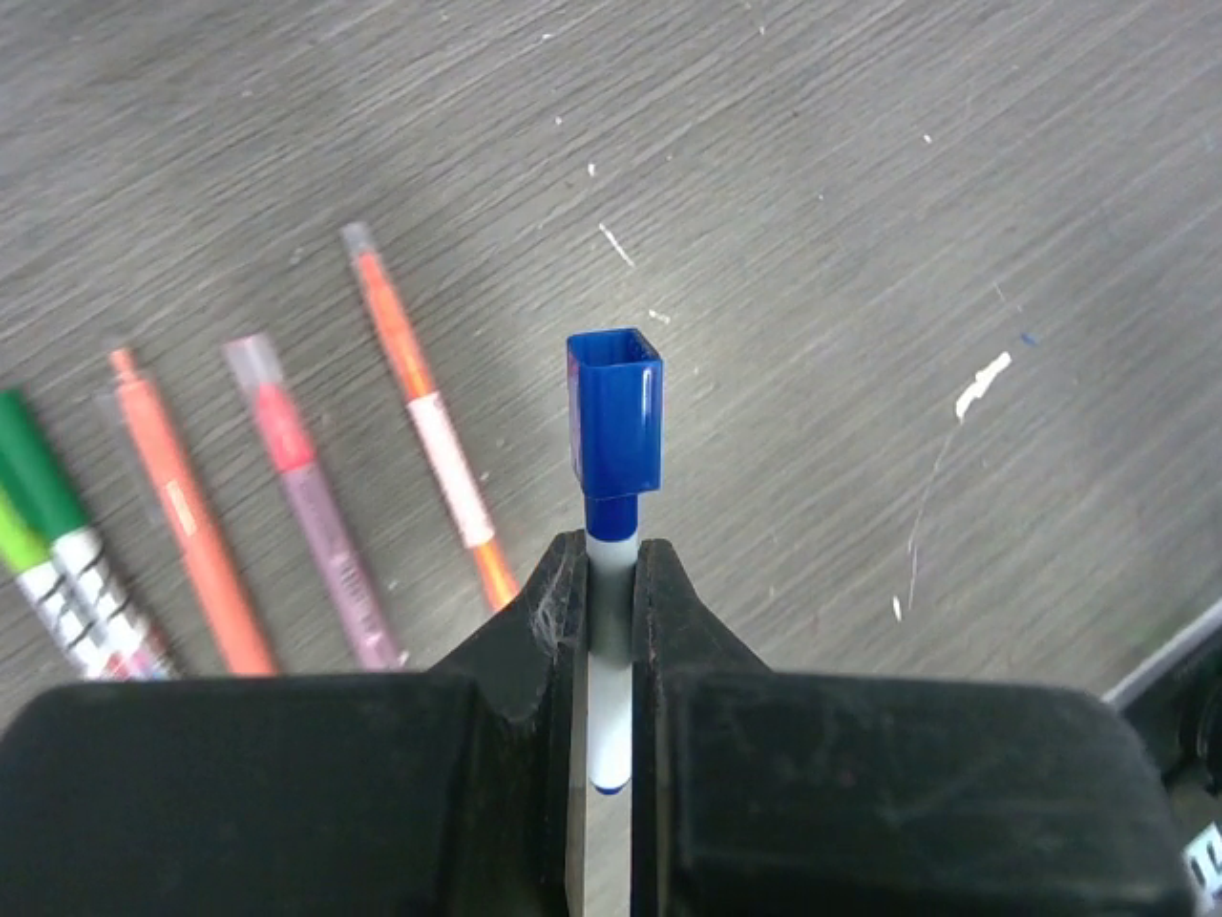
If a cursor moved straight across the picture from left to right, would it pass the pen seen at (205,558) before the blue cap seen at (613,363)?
yes
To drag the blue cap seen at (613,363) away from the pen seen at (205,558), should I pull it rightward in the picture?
yes
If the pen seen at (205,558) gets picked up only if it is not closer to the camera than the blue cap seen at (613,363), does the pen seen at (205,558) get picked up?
yes
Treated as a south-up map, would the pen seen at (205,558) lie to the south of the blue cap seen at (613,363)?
no
